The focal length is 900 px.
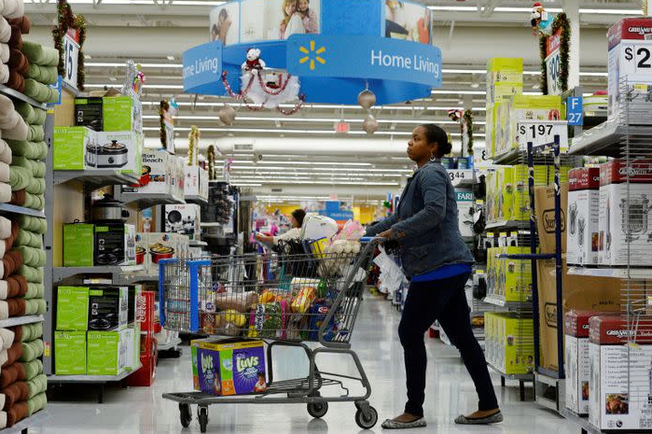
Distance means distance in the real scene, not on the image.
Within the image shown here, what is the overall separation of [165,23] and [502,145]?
11.1 metres

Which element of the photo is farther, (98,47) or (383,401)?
(98,47)

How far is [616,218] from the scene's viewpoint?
3661 mm

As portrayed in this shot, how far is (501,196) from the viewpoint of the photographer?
6174 millimetres

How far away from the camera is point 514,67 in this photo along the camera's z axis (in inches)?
291

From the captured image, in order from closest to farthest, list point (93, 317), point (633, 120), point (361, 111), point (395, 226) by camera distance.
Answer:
point (633, 120) → point (395, 226) → point (93, 317) → point (361, 111)

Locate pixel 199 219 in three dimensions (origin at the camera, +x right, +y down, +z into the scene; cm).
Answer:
(-142, 3, 1013)

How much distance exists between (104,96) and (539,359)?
3.31 m

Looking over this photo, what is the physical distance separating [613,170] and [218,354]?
2.26 m

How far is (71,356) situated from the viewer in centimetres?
562

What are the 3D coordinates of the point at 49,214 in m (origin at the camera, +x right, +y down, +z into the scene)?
(-1.69, -0.02, 5.55)

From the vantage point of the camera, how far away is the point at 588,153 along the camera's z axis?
4217 mm

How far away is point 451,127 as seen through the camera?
85.4 ft

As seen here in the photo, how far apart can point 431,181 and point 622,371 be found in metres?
1.50

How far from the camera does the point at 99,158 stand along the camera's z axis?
581 cm

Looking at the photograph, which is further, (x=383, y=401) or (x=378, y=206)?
(x=378, y=206)

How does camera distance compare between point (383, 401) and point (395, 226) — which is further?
point (383, 401)

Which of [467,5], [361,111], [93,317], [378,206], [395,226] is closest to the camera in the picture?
[395,226]

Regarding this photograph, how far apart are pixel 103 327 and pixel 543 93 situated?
140 inches

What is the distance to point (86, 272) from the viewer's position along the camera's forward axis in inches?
226

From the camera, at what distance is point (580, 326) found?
3972 millimetres

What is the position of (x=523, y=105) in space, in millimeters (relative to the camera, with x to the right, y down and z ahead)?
(1344, -754, 6111)

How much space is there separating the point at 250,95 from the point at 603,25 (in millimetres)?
9365
